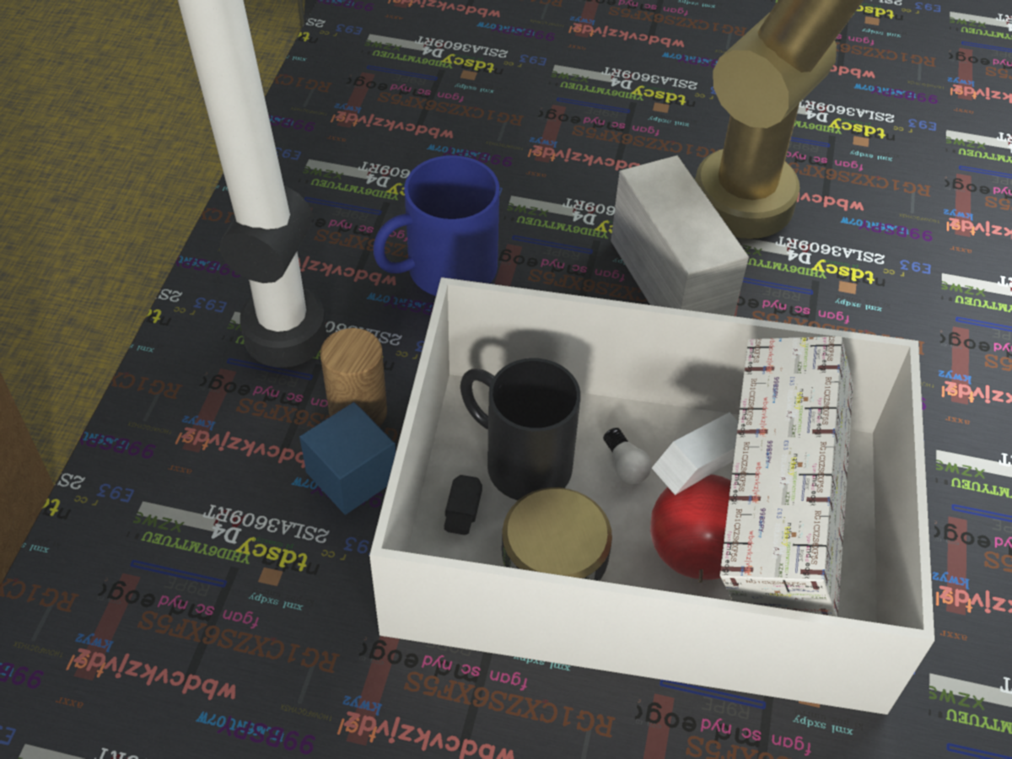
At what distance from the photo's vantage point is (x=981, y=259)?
47.96 inches

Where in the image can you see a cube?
(348, 457)

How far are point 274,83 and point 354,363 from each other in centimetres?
47.2

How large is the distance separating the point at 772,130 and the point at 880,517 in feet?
1.193

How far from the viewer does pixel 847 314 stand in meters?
1.171

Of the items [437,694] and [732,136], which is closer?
[437,694]

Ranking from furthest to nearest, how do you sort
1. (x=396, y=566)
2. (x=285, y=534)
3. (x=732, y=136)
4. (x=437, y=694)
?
(x=732, y=136) → (x=285, y=534) → (x=437, y=694) → (x=396, y=566)

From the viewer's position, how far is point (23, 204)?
8.347 ft

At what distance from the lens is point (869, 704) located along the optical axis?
0.925 m

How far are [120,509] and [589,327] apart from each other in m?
0.407

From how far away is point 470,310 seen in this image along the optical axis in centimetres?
104.3

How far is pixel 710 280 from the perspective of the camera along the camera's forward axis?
1.092 m

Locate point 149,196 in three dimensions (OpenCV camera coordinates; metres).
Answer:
(-0.719, -0.370, 2.567)

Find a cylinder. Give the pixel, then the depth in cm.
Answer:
[354,373], 101.0 cm

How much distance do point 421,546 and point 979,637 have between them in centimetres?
43.6

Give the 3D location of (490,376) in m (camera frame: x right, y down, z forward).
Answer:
(-0.012, -0.002, 1.003)

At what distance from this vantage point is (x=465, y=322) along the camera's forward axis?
105.5cm

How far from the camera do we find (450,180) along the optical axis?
45.90 inches
